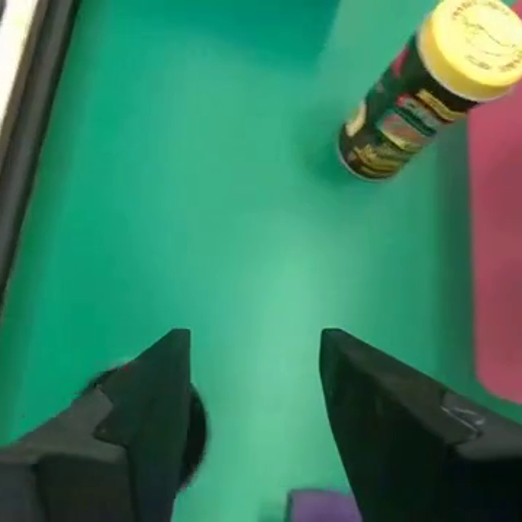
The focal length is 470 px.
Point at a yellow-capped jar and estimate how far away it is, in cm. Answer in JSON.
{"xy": [463, 63], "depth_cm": 20.0}
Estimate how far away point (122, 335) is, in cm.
25.7
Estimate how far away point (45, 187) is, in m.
0.267
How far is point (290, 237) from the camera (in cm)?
28.6
